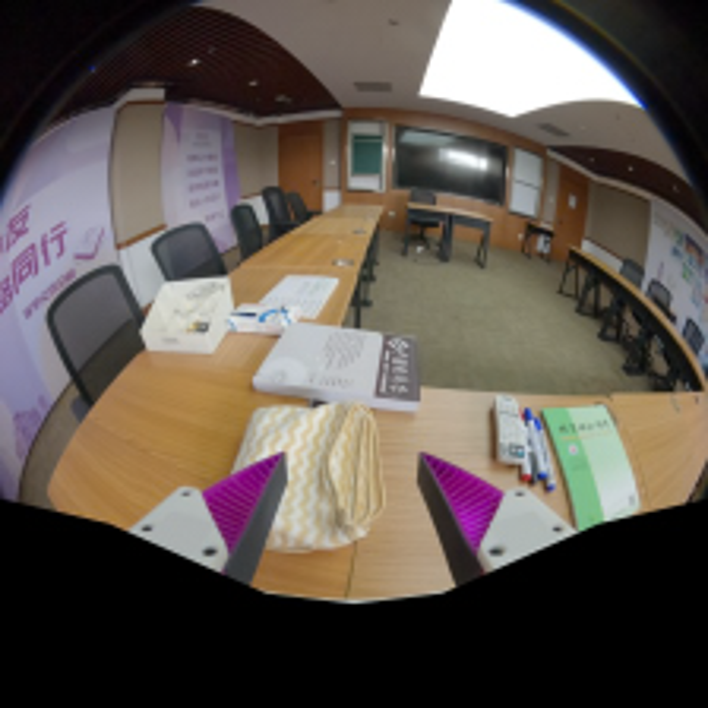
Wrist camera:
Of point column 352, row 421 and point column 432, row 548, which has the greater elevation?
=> point column 352, row 421
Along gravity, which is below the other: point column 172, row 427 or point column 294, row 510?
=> point column 172, row 427
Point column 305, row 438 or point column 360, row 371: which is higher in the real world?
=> point column 305, row 438
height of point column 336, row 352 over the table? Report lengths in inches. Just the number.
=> 0.9
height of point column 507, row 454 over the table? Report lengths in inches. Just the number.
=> 0.9
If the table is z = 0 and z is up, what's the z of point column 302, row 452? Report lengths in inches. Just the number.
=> 2.4
